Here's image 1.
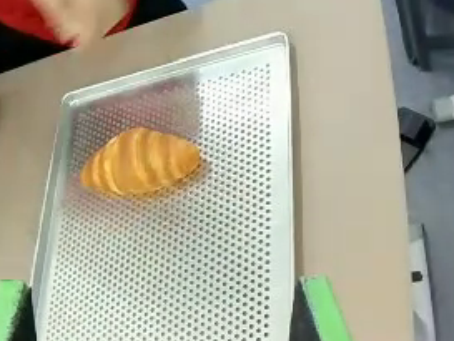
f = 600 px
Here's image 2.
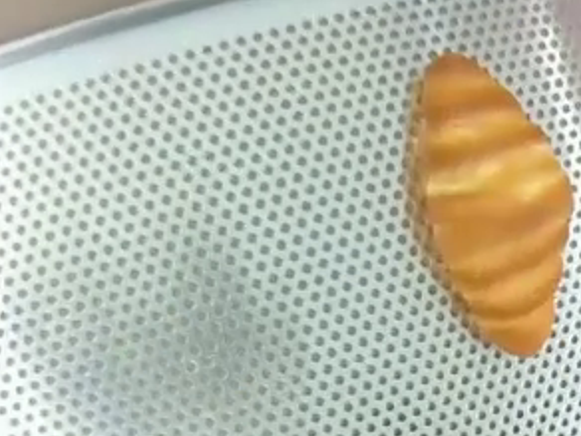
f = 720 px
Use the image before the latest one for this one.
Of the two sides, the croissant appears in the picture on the left.
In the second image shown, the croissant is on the right.
